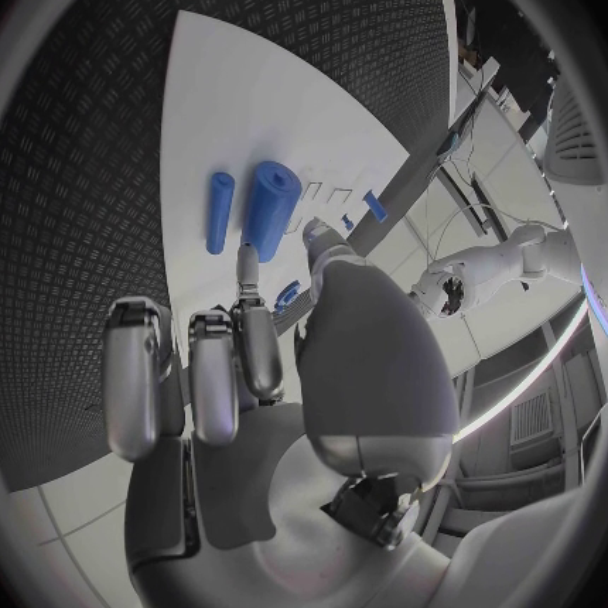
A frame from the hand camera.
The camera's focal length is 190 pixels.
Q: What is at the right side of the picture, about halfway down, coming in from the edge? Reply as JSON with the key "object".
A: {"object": "robot arm"}
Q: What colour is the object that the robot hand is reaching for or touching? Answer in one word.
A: Blue
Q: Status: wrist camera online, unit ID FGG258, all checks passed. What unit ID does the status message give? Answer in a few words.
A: FGG258
Q: Let me know the depth of point 198,161. (Unit: inches) A rough figure will do.
A: 3 inches
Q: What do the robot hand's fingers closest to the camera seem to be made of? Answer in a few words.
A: Metal or hard plastic
Q: 2 inches — is the thick cylinder at 270,207 closer than that to the camera? Yes or no?
A: no
Q: Which sits further from the lens, point 296,249 or the thin cylinder at 219,209?
A: point 296,249
